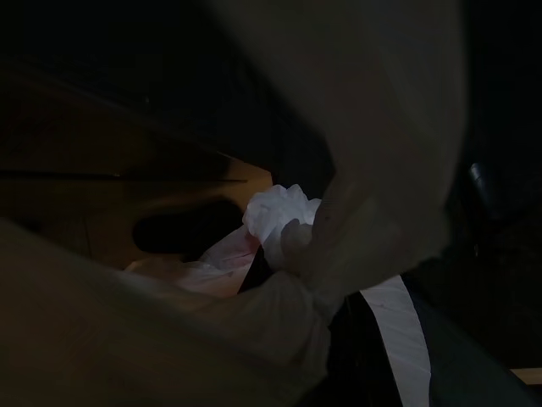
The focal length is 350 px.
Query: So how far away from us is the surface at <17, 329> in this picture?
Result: About 83mm from the camera.
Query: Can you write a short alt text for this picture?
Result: A dark, close-up view of crumpled, whitish plastic with a dimly lit brown surface behind it.
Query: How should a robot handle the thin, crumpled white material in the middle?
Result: Pinch a bunched part gently and lift slowly, since thin material like this could tear or snag.
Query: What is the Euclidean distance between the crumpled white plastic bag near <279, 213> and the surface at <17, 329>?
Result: Straight line: 72mm.
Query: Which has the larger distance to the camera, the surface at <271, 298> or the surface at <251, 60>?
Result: Farther: the surface at <251, 60>
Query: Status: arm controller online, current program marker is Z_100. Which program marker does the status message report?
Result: The status message reports program marker Z_100.
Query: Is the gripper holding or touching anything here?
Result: It's too dark to be sure, but pale, crumpled material that looks like thin plastic is right in front of the camera.
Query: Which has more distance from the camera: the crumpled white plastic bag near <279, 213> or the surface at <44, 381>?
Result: The crumpled white plastic bag near <279, 213> lies farther out.
